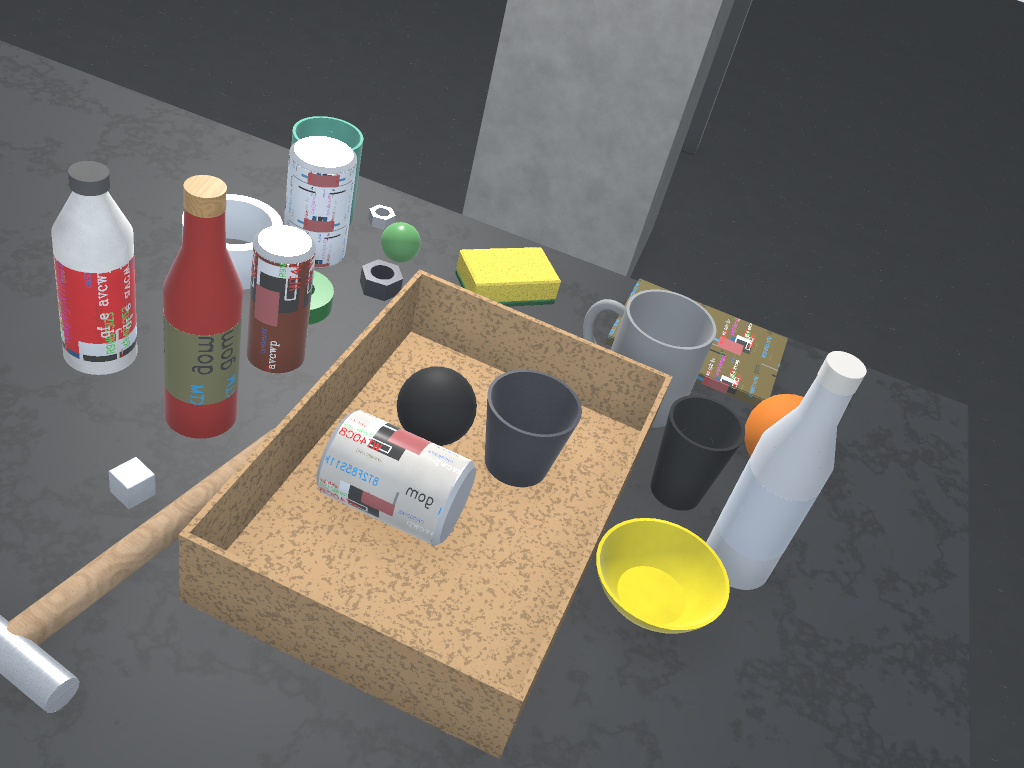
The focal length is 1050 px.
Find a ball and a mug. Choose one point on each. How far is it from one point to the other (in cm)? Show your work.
Ball: at (400, 242), depth: about 109.8 cm
Mug: at (667, 327), depth: about 103.9 cm
Gap across the image: about 28.6 cm
Depth gap = 109.8 - 103.9 = 5.9 cm
Total distance = sqrt(gap across the image^2 + depth gap^2) = sqrt(28.6^2 + 5.9^2) = 29.2 cm
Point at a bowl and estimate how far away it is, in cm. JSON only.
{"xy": [661, 575], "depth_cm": 87.6}
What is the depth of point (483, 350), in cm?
102.2
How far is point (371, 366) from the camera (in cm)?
96.5
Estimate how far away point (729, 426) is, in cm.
92.3
